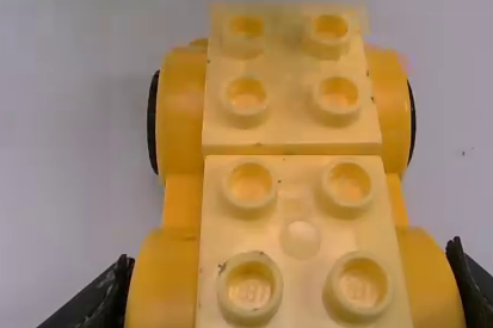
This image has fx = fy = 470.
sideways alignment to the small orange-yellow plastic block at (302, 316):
0.4cm right
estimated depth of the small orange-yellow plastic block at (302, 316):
6.7cm
